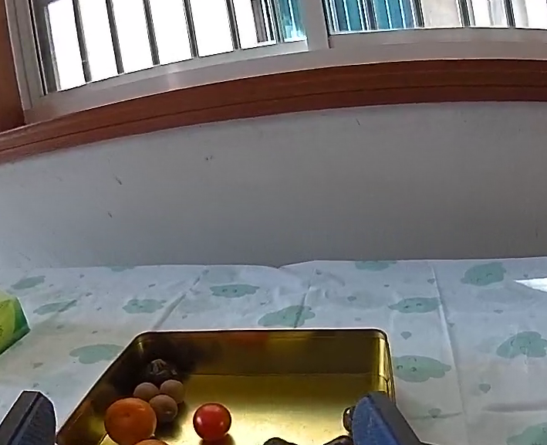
Could you tell me how far apart point (140, 246) and point (93, 239) really are?
(1) 0.072 m
(2) 0.114 m
2
In terms of distance from the camera, does point (288, 25) exceed point (441, 354)?
(1) Yes
(2) No
1
Given point (460, 156) and point (140, 246), return the one closer to the camera.
(1) point (460, 156)
(2) point (140, 246)
1
If I'm looking through this camera, how far away is point (93, 239)?
(1) 1.755 m
(2) 0.939 m
2
Tell me the distance from the viewpoint to point (370, 384).
(1) 0.632 m
(2) 0.400 m
2
